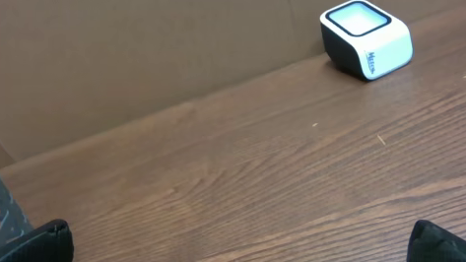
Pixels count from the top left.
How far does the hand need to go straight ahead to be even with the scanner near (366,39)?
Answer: 15.5 inches
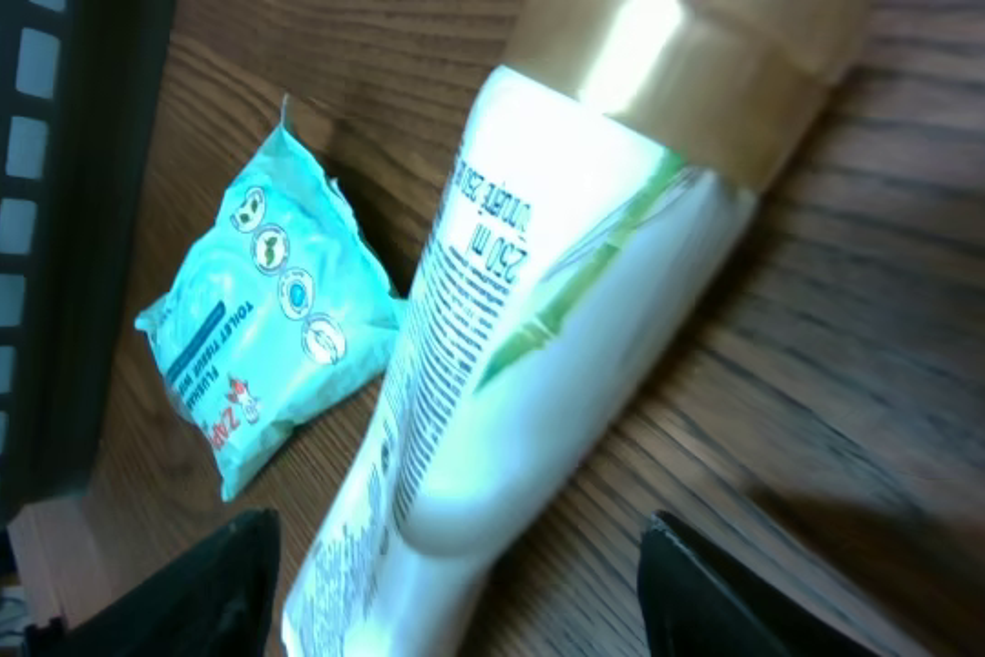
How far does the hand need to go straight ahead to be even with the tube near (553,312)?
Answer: 0.4 inches
